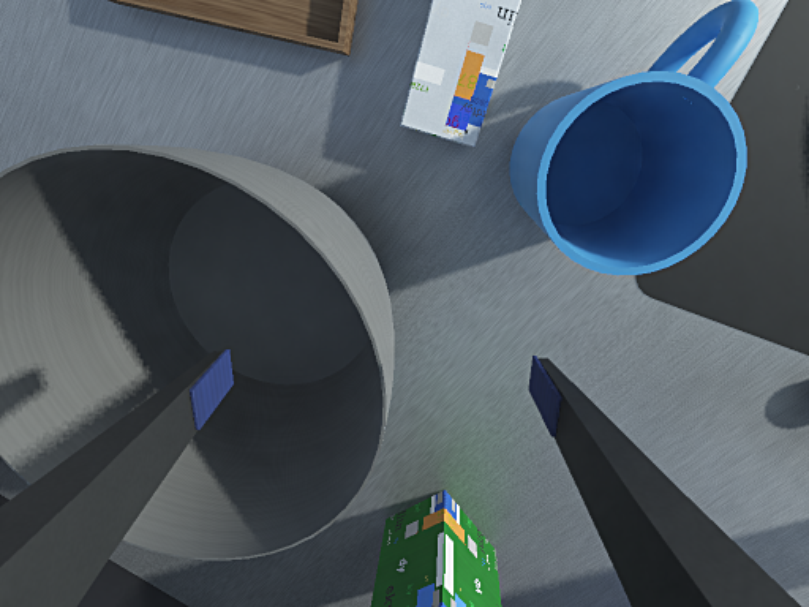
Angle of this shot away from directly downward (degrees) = 22
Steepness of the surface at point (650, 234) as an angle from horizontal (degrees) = 90
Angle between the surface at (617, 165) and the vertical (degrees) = 90
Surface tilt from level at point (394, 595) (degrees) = 90
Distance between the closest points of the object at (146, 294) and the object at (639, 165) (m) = 0.066
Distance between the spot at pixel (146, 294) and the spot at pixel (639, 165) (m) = 0.278
